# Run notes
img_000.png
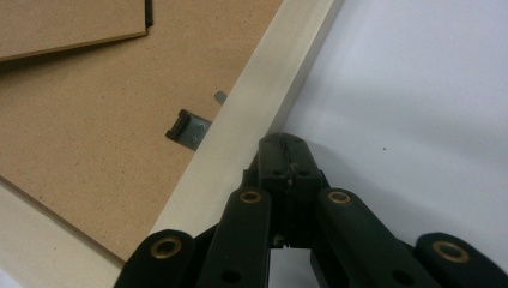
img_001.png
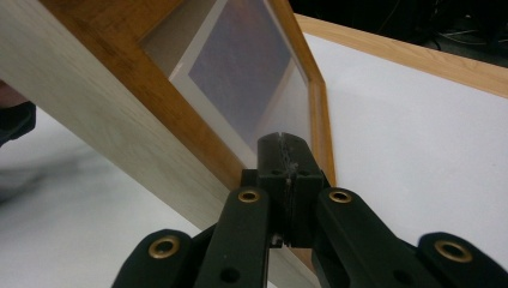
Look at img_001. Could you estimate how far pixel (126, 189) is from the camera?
25.7 cm
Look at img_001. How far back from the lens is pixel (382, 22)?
136.8 cm
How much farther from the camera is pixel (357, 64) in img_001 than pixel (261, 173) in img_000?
28.3 cm
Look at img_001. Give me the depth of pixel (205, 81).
11.9 cm
